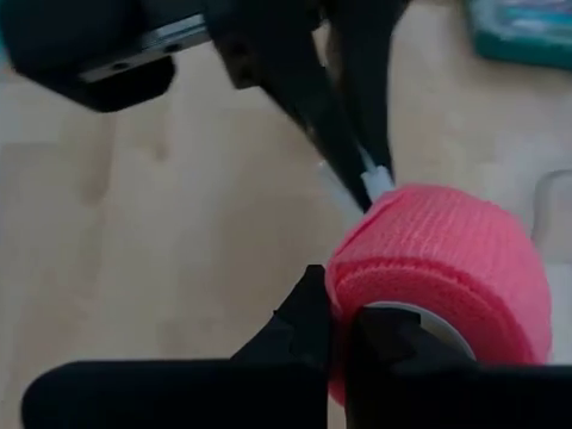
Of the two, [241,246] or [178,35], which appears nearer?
[178,35]

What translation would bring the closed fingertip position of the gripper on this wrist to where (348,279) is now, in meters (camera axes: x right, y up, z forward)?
(0.002, 0.005, -0.026)

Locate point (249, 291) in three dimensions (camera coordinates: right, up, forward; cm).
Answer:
(-2.6, -5.4, 27.2)

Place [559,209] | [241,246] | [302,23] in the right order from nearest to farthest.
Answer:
[302,23], [241,246], [559,209]

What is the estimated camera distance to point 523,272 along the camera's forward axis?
8.6 cm

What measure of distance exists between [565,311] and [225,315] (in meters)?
0.26

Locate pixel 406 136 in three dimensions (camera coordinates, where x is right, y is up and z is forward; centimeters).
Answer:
(11.1, 7.2, 35.3)

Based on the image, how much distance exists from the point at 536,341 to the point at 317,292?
0.05m

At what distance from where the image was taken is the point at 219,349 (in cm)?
25.3

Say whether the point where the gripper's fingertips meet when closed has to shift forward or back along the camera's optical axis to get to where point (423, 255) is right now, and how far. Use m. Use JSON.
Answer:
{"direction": "back", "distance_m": 0.031}

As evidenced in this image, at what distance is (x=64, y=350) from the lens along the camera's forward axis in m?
0.24

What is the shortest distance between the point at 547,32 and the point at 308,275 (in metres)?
0.44

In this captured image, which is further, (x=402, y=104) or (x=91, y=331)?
(x=402, y=104)

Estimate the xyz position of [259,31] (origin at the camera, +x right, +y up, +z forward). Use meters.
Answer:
(-0.008, 0.058, 0.121)

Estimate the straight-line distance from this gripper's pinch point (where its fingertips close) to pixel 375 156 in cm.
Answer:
5.1

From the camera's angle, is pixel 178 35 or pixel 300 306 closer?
pixel 300 306

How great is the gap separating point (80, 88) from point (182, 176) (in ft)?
0.54

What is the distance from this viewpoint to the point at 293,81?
130 mm

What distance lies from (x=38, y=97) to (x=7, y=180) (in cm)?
8.1

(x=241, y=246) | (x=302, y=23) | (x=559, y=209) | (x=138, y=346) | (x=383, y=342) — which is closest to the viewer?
(x=383, y=342)

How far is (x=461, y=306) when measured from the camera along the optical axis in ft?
0.25

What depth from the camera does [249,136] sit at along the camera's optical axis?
1.084 ft

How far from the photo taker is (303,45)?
125 mm

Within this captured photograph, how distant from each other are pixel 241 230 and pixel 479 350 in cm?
22.6

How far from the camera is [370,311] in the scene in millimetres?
76

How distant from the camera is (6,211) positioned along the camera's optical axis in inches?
10.89

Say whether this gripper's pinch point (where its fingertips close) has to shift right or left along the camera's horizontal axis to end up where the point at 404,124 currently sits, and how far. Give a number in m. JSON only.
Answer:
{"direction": "right", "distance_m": 0.099}
